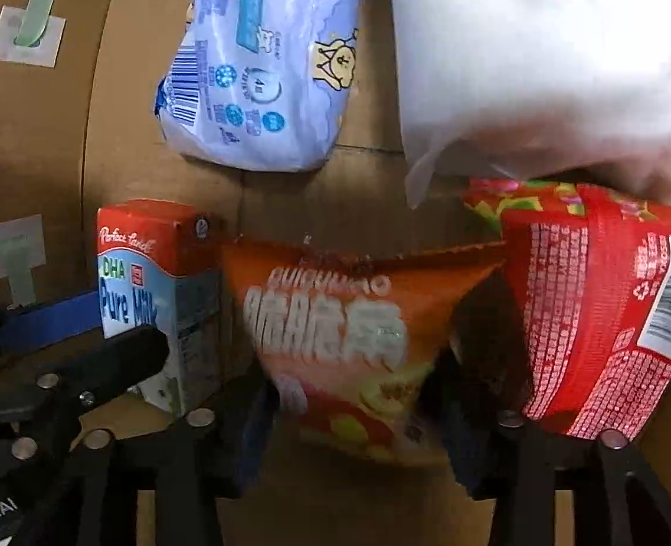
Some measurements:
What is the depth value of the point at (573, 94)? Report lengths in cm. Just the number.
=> 5.2
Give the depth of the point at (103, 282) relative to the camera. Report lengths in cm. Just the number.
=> 13.4
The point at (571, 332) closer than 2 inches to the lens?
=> no
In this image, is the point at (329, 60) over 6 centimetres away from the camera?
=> yes
